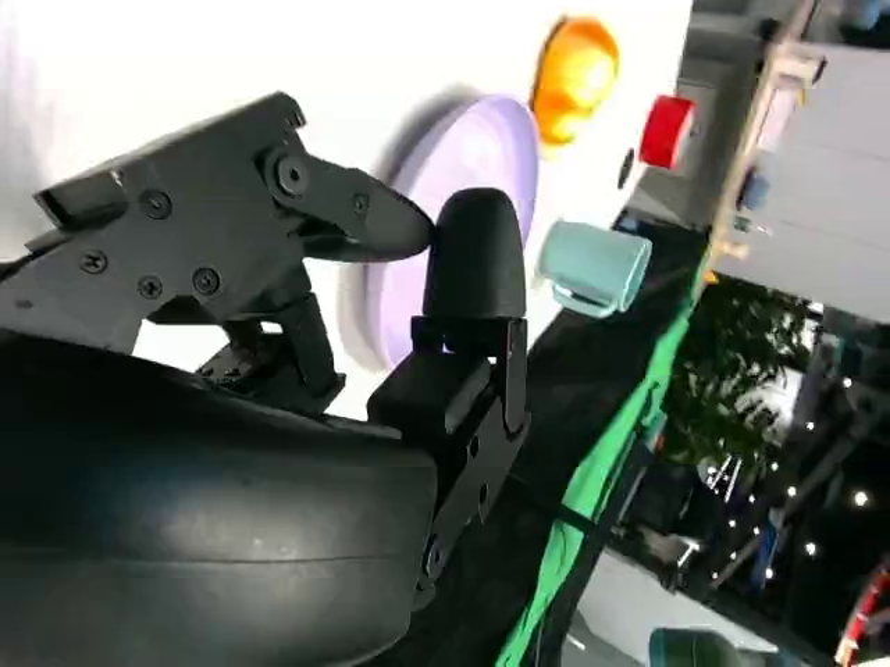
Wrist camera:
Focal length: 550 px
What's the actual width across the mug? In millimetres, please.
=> It's about 115 mm across.
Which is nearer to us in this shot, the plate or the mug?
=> The plate is closer.
